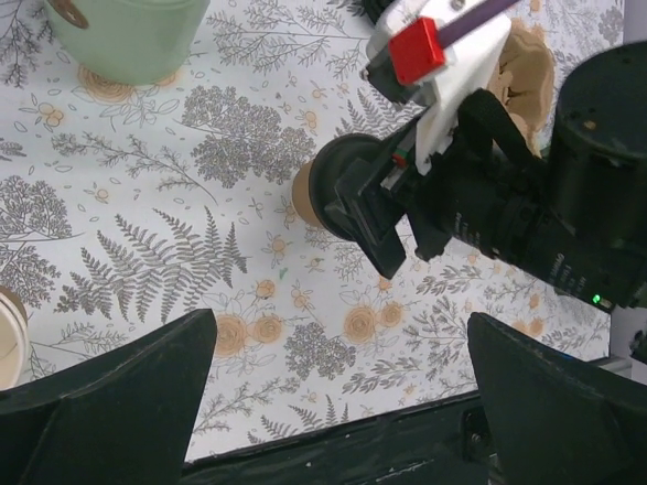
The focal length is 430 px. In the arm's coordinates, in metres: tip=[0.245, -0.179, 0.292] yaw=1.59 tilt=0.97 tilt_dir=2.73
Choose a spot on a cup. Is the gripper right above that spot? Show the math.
Cup: pixel (130, 41)
Going straight down, the gripper lands at: (182, 280)
Error right in the picture: about -0.049 m
Error up in the picture: about 0.161 m
Picture right, in the arm's axes = (cos(yaw), sin(yaw)) = (cos(1.59), sin(1.59)) = (-0.019, 1.000)
Picture up, in the arm's axes = (-sin(yaw), cos(yaw)) = (-1.000, -0.019)
Move = error right * picture right + error up * picture up = -0.049 * (-0.019, 1.000) + 0.161 * (-1.000, -0.019) = (-0.160, -0.052) m
Target = tip + move = (0.245, -0.179) + (-0.160, -0.052) = (0.085, -0.231) m
Length of the move = sqrt((-0.160)^2 + (-0.052)^2) = 0.168 m
Lined up (within 0.02 m)? 0.168 >= 0.02, so no
